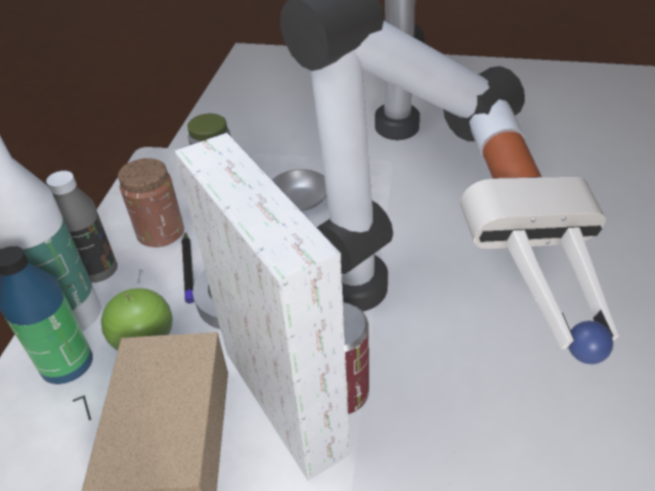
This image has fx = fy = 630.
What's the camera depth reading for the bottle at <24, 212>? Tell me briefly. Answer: 26.7 inches or so.
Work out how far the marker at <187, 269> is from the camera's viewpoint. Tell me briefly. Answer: Looks like 33.9 inches.
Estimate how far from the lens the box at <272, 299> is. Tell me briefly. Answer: The camera is 18.7 inches from the box at <272, 299>.
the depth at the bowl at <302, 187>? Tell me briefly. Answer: About 39.2 inches.
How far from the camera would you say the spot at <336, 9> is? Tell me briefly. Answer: I'd say 22.3 inches.
